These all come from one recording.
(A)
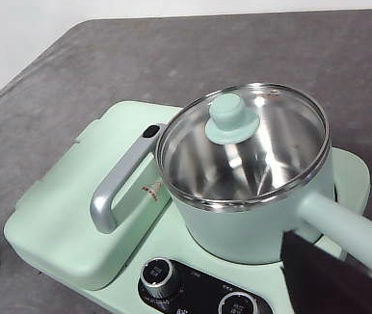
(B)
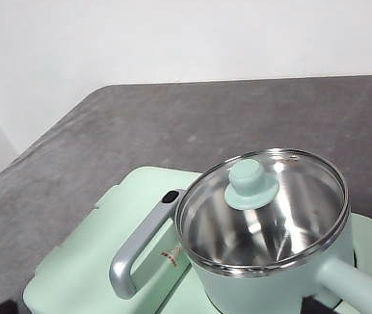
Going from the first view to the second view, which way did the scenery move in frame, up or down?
down

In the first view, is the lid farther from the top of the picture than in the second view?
no

